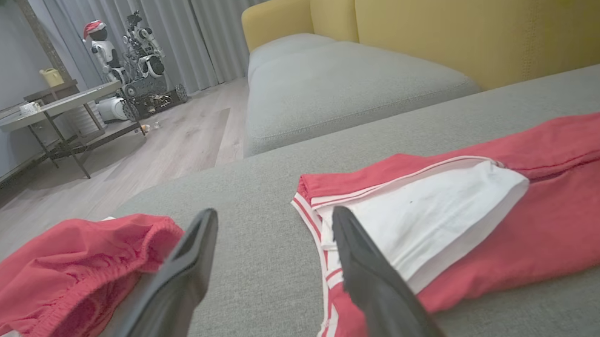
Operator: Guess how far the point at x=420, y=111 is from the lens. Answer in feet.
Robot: 1.6 ft
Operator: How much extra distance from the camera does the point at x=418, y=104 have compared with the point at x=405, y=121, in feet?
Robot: 0.8 ft
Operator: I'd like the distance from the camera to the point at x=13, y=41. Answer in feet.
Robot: 8.1 ft
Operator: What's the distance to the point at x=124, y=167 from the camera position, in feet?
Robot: 5.8 ft
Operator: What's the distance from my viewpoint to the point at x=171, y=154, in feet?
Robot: 5.8 ft
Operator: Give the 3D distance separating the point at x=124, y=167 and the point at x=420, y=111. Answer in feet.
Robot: 5.9 ft
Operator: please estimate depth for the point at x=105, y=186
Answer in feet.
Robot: 5.1 ft
